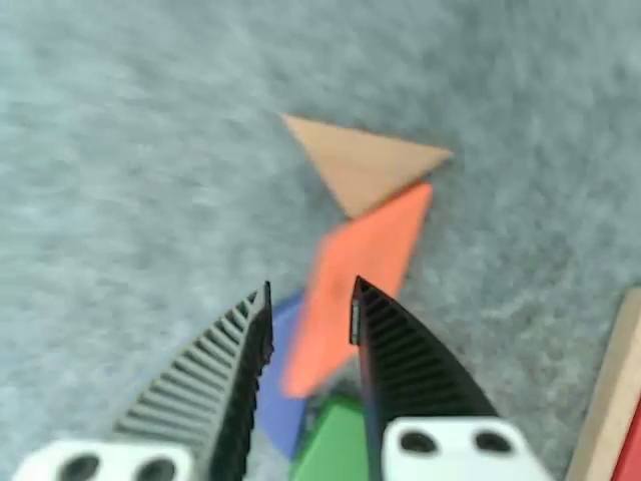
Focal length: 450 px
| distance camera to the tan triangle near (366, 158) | 0.126 meters |
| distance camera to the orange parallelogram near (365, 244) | 0.128 meters |
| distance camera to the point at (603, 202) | 0.136 meters |
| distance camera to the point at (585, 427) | 0.158 meters |
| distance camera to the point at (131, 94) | 0.122 meters |
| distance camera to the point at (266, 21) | 0.119 meters |
